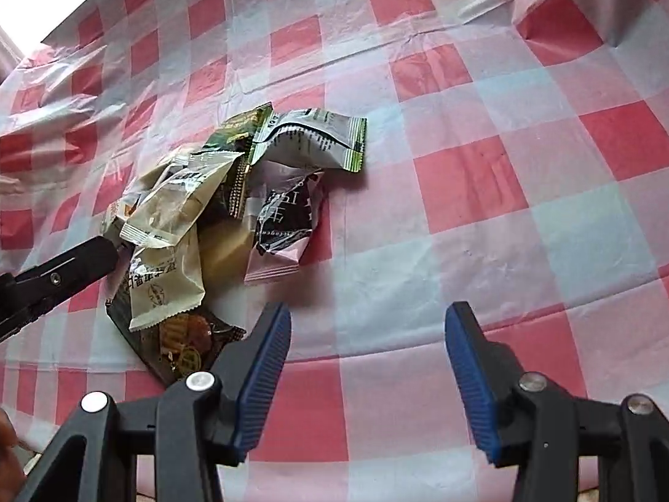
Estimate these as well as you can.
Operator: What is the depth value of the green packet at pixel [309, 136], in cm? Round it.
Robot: approximately 23 centimetres
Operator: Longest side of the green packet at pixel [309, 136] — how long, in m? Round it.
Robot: approximately 0.07 metres
